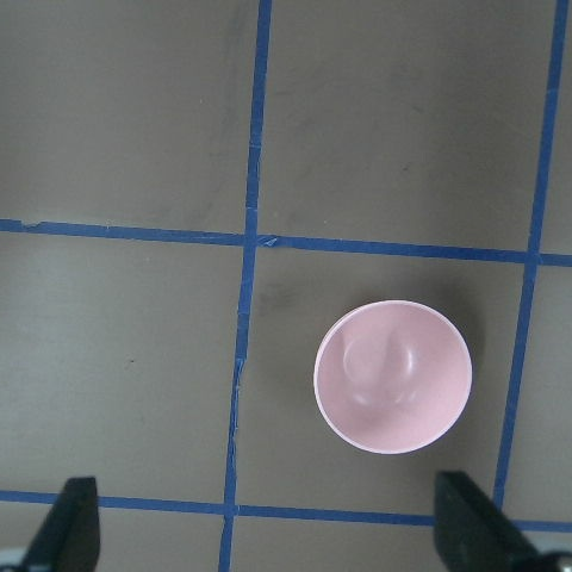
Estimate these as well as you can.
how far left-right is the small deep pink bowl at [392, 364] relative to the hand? right 0.130 metres
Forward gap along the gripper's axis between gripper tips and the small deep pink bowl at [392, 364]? 0.307 metres
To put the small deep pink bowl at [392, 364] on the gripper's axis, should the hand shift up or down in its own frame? down
